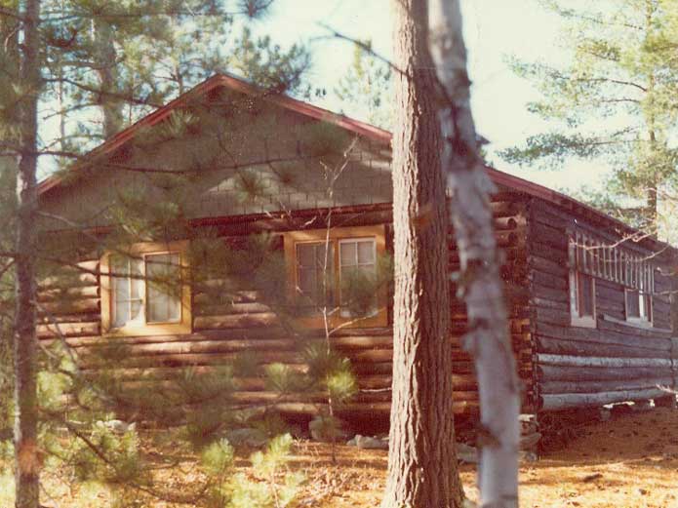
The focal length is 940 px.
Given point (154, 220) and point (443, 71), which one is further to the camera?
point (154, 220)

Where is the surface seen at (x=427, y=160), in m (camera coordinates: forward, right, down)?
(8.39, 0.79, -0.84)

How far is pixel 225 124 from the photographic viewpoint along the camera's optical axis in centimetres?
742

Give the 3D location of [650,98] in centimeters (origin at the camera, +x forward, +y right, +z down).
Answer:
(1955, 650, -324)

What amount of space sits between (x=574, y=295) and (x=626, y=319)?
329 centimetres

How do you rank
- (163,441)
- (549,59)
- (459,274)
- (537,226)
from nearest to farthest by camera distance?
1. (459,274)
2. (163,441)
3. (537,226)
4. (549,59)

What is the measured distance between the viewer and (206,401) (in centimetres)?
670

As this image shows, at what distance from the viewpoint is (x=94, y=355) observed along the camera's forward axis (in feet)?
22.1

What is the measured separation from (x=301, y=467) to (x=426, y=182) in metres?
4.41

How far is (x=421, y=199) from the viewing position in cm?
834

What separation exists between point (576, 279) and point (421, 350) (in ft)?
24.2

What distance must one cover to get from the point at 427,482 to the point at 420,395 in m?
0.73

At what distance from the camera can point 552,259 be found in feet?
45.5

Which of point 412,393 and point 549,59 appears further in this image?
point 549,59

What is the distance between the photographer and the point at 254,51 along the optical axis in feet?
65.6

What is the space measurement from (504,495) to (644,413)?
16.7 meters

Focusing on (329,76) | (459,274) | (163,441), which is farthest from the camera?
(329,76)

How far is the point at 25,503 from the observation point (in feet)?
22.0

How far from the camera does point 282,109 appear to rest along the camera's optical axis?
13.6 meters

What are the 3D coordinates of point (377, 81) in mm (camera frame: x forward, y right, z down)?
(27574, 1119, -5077)

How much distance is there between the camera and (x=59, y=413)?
6781 mm

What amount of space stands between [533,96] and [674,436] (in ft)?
34.9

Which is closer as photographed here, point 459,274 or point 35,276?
point 459,274
